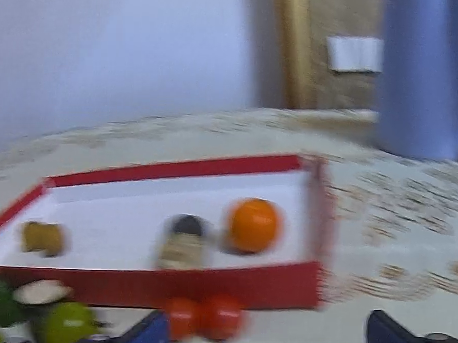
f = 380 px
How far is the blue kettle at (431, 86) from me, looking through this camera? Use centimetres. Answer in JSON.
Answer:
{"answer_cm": 39.9}
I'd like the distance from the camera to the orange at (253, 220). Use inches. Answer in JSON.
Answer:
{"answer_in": 10.6}
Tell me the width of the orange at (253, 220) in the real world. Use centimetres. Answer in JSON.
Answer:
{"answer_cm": 3.7}
